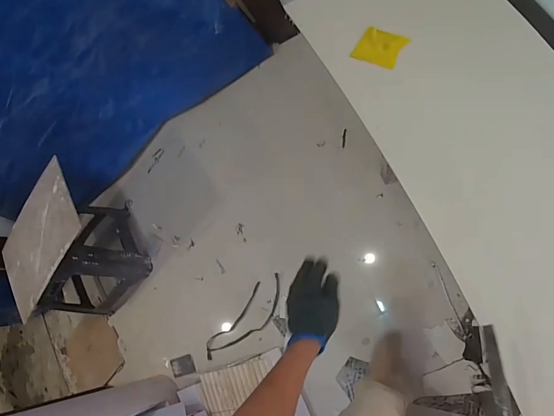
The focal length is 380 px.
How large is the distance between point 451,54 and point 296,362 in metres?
0.691

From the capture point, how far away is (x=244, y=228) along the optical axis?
1.358 meters

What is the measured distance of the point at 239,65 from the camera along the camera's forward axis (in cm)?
145.7

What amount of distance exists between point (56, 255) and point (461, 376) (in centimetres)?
135.9

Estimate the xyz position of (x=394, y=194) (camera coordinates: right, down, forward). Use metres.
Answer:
(0.375, -0.050, 1.196)

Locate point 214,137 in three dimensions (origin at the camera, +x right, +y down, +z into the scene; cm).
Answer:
(-25.2, -28.6, 149.5)

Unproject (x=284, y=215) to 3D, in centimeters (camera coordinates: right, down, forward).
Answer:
(2.4, 2.6, 129.3)

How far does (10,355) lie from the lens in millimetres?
1822

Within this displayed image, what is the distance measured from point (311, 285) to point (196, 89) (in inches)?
43.35

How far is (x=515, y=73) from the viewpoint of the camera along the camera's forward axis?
2.160ft

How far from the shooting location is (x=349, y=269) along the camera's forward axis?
3.944ft

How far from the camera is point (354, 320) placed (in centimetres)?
116.2

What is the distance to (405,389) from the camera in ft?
3.140

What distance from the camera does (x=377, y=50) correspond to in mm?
808

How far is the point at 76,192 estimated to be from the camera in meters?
1.542

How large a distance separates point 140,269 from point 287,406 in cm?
113.8

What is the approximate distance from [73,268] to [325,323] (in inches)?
39.14
